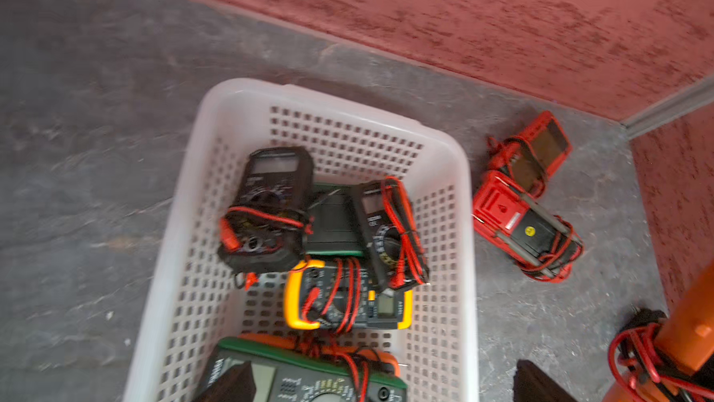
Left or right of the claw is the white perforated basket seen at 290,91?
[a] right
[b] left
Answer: b
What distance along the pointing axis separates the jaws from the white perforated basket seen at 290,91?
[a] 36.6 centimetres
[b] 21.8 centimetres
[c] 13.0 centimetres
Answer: b
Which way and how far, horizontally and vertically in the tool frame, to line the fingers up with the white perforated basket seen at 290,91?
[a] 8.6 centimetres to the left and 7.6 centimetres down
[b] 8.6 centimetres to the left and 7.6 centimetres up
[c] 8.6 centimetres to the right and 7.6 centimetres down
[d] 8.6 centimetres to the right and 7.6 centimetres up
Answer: b
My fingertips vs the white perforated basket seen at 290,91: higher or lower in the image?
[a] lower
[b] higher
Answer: a
